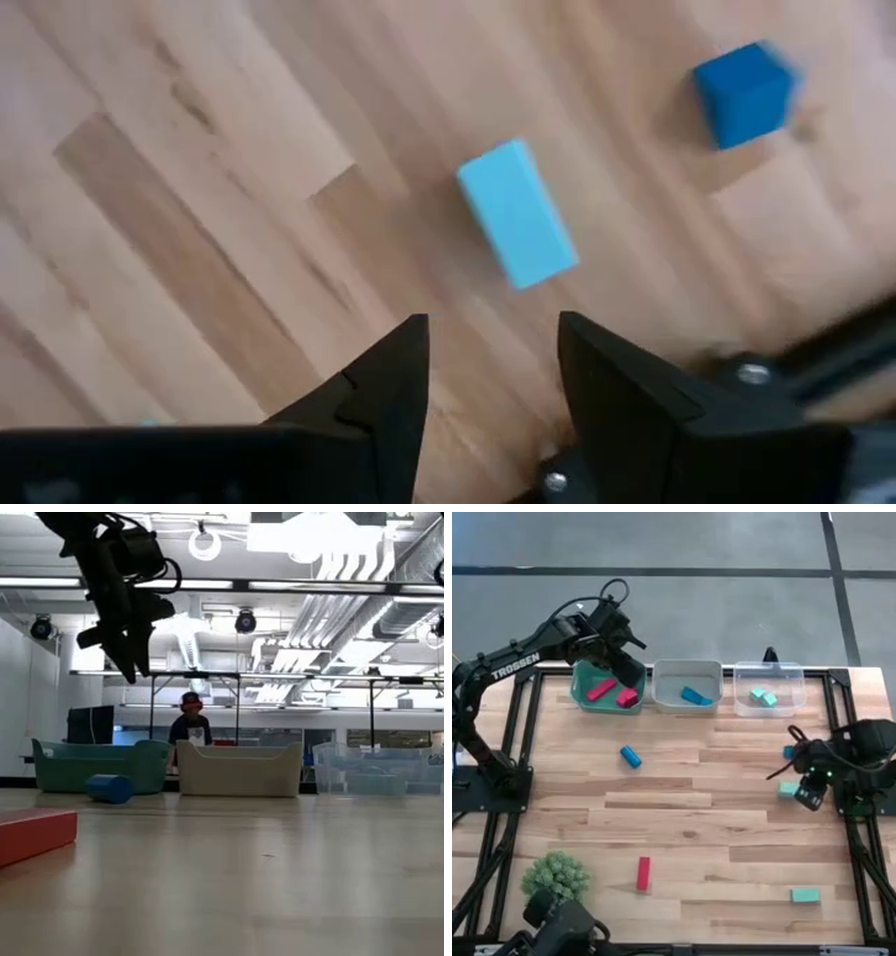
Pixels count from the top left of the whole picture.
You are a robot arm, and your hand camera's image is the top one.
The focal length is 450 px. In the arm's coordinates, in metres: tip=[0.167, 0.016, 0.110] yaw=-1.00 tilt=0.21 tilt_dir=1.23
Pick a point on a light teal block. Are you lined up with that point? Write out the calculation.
Light teal block: at (517, 211)
Going straight down, the gripper lands at: (509, 255)
Offset right in the picture ≈ 0.003 m
Offset up in the picture ≈ 0.019 m
Picture right, in the arm's axes = (cos(yaw), sin(yaw)) = (cos(-1.00), sin(-1.00)) = (0.540, -0.841)
Picture up, in the arm's axes = (-sin(yaw), cos(yaw)) = (0.841, 0.540)
Move = offset right × picture right + offset up × picture up = 0.003 × (0.540, -0.841) + 0.019 × (0.841, 0.540) = (0.018, 0.008) m
New position = tip + move = (0.167, 0.016) + (0.018, 0.008) = (0.185, 0.024) m
Length of the move = √(0.018² + 0.008²) = 0.01970 m
Lined up (within 0.02 m)? 0.01970 < 0.02, so yes
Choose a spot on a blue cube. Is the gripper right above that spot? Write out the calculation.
Blue cube: at (745, 92)
Going straight down, the gripper lands at: (509, 255)
Offset right in the picture ≈ 0.099 m
Offset up in the picture ≈ 0.071 m
Picture right, in the arm's axes = (cos(yaw), sin(yaw)) = (cos(-1.00), sin(-1.00)) = (0.540, -0.841)
Picture up, in the arm's axes = (-sin(yaw), cos(yaw)) = (0.841, 0.540)
Move = offset right × picture right + offset up × picture up = 0.099 × (0.540, -0.841) + 0.071 × (0.841, 0.540) = (0.113, -0.045) m
New position = tip + move = (0.167, 0.016) + (0.113, -0.045) = (0.280, -0.029) m
Length of the move = √(0.113² + (-0.045)²) = 0.122 m
Lined up (within 0.02 m)? 0.122 ≥ 0.02, so no
